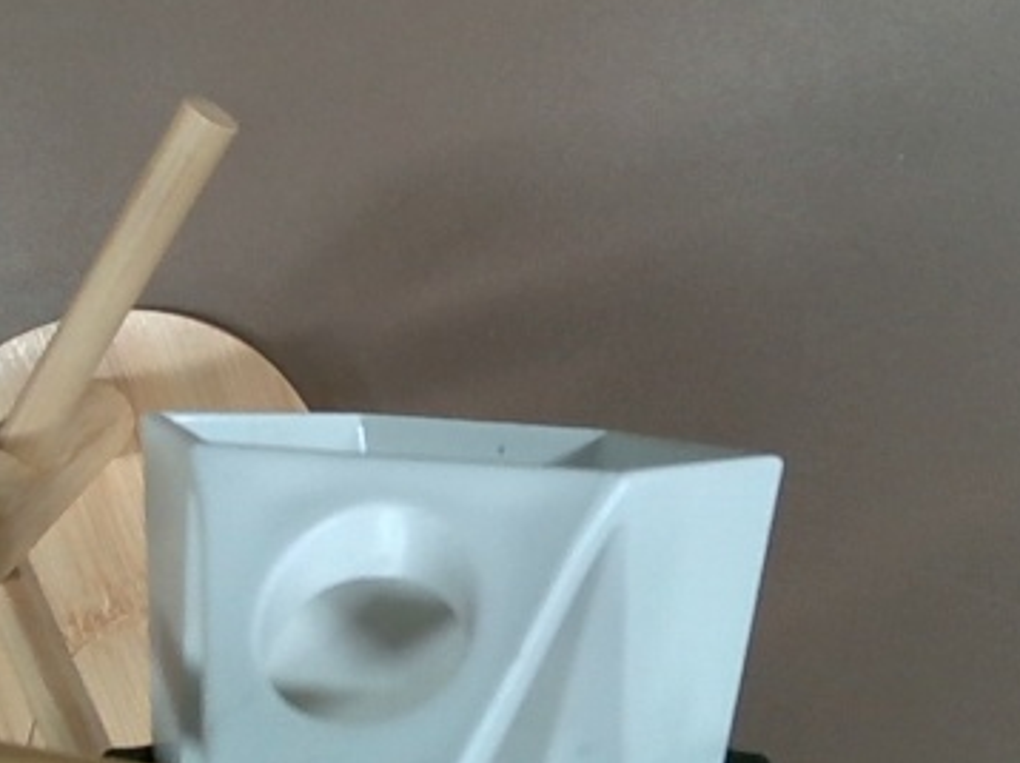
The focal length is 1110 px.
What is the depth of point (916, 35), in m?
0.385
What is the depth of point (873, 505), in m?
0.403
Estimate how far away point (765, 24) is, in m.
0.374
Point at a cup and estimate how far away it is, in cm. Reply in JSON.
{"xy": [651, 607], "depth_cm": 12.2}
